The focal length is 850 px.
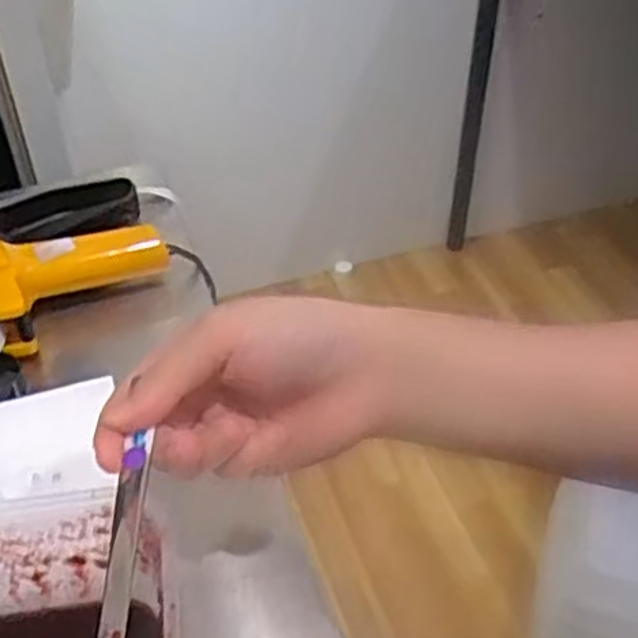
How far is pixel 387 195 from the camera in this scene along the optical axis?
1.67 meters

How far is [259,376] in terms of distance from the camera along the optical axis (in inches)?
13.00

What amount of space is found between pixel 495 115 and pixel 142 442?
1.27m

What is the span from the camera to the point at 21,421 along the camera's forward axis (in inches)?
17.43

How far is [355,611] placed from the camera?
1.15 m

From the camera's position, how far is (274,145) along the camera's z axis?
5.127ft

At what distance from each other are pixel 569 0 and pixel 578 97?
0.26 m

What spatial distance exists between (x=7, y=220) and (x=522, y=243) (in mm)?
1143

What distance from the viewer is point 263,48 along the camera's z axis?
4.582 ft

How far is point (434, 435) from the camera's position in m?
0.36

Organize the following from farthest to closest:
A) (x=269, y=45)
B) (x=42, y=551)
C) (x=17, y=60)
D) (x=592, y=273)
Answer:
(x=592, y=273), (x=269, y=45), (x=17, y=60), (x=42, y=551)

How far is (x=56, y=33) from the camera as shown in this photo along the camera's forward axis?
611 millimetres

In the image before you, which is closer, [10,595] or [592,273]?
[10,595]

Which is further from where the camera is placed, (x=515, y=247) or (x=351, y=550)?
(x=515, y=247)

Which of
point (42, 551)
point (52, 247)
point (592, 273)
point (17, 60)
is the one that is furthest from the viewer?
point (592, 273)

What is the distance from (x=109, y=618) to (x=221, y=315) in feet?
0.38

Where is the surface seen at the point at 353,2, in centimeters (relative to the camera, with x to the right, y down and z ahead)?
(4.8, -46.4, 132.6)

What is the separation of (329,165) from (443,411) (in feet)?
4.20

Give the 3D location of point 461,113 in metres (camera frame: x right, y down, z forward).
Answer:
(0.230, -0.331, 1.459)

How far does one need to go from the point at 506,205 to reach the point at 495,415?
1.38 m

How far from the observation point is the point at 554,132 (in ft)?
4.97

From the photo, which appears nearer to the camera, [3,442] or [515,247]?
[3,442]

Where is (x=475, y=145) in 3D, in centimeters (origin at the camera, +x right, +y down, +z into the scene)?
(26.7, -29.6, 154.2)
